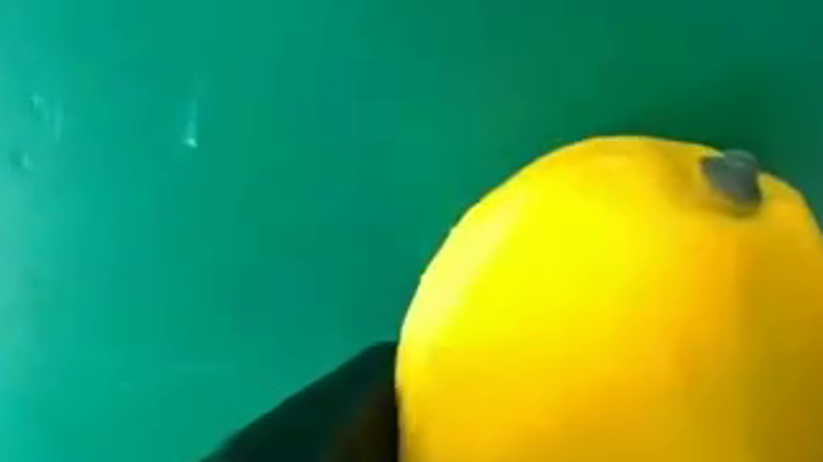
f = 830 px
how far is the hand from the yellow lemon at 629,411 at the finger tips
Answer in cm. Tell me briefly.
It measures 3.0 cm.
